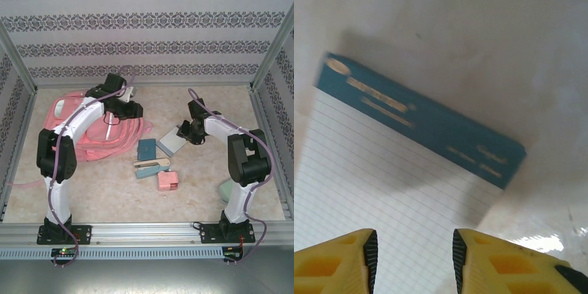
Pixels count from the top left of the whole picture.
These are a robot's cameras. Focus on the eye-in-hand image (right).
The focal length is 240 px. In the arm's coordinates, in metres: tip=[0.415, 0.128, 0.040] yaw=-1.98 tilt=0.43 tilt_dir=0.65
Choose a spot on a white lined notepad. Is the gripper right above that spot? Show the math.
White lined notepad: pixel (389, 184)
Going straight down, the gripper lands at: (436, 208)
Offset right in the image ≈ -0.025 m
Offset up in the image ≈ 0.009 m
Image right, in the arm's axes = (cos(yaw), sin(yaw)) = (cos(-1.98), sin(-1.98)) = (-0.398, -0.917)
Image up, in the arm's axes = (-sin(yaw), cos(yaw)) = (0.917, -0.398)
Move = offset right × image right + offset up × image up = -0.025 × (-0.398, -0.917) + 0.009 × (0.917, -0.398) = (0.018, 0.019) m
Target = tip + move = (0.415, 0.128) + (0.018, 0.019) = (0.433, 0.147) m
Distance to move = √(0.018² + 0.019²) = 0.026 m
Lined up (within 0.02 m)? 0.026 ≥ 0.02, so no
